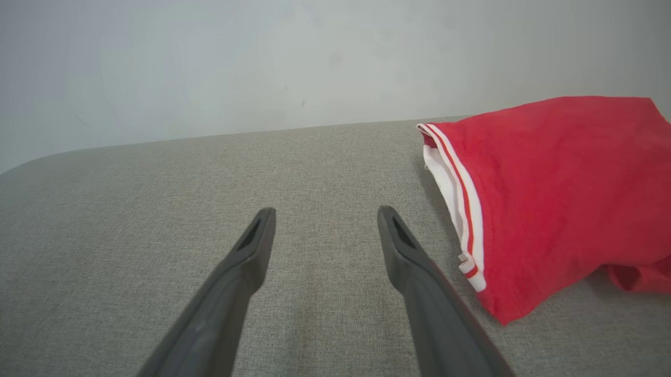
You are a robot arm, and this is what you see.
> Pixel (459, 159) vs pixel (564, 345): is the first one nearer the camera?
Nope
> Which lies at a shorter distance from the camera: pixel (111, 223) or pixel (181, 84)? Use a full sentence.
In this photo, of pixel (111, 223) and pixel (181, 84), the one closer to the camera is pixel (111, 223).
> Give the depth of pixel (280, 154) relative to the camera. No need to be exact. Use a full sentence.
Pixel (280, 154) lies at roughly 309 millimetres from the camera.
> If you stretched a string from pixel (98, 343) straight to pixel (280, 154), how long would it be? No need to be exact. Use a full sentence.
The distance separating pixel (98, 343) and pixel (280, 154) is roughly 230 millimetres.
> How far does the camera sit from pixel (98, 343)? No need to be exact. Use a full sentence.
Along the camera's viewing axis, pixel (98, 343) is 153 millimetres out.
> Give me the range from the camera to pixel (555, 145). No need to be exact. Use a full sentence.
The estimated depth of pixel (555, 145) from the camera is 173 millimetres.
